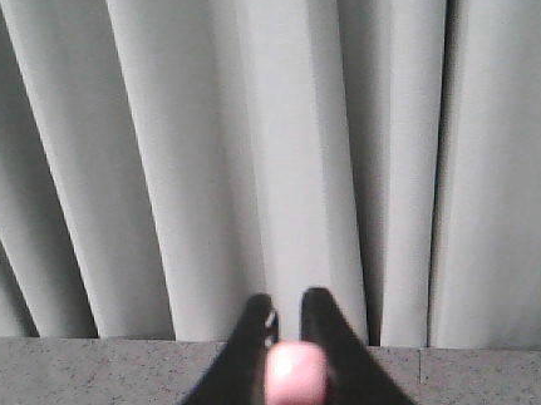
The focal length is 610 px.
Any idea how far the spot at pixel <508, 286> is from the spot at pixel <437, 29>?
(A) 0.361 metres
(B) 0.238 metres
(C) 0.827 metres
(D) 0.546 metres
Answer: (B) 0.238 metres
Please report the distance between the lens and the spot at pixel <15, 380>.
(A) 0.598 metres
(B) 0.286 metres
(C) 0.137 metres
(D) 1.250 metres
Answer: (A) 0.598 metres
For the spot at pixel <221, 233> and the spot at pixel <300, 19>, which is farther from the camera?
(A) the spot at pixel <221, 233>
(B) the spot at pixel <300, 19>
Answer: (A) the spot at pixel <221, 233>
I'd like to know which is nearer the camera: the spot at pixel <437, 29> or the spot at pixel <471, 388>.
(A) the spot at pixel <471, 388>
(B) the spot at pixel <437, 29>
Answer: (B) the spot at pixel <437, 29>
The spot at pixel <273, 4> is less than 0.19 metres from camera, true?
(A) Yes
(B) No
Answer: (B) No
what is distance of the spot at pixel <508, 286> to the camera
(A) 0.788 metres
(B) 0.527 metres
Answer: (B) 0.527 metres
